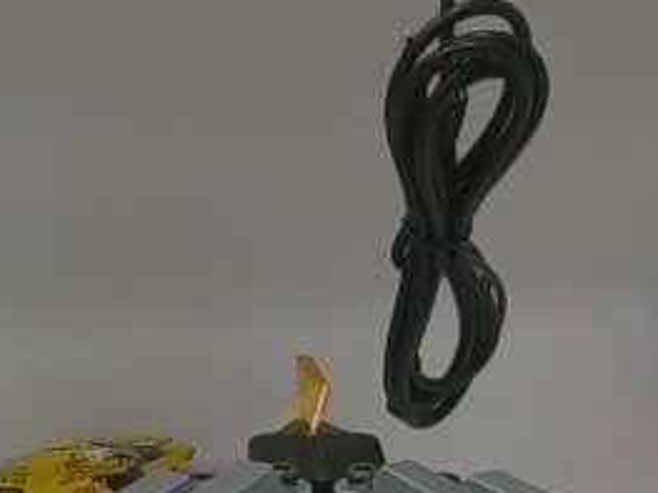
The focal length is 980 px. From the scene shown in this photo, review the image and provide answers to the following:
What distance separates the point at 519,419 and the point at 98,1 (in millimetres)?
327

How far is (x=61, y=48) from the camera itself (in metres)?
0.480

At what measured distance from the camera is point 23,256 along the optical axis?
1.628 ft

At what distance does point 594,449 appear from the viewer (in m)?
0.587

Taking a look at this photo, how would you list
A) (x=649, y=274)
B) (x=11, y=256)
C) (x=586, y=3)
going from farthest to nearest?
(x=649, y=274) → (x=586, y=3) → (x=11, y=256)

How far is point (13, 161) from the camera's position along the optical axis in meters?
0.486

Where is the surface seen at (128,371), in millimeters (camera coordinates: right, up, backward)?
(-107, -66, -519)

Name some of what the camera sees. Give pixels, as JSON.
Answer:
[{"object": "dangling cable", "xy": [456, 221]}]

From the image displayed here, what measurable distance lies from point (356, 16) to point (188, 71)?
0.091 metres

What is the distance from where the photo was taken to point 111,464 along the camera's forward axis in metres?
0.425

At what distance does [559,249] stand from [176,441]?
0.236 metres

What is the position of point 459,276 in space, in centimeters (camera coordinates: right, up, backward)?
(3.7, -0.8, -28.6)

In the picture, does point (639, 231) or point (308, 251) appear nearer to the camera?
point (308, 251)

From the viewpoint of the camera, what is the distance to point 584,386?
0.578 metres

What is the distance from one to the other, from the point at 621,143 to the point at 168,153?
0.249 m

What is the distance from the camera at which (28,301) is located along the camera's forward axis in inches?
19.72

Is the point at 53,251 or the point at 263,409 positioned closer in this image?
the point at 53,251

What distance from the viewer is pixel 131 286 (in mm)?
511
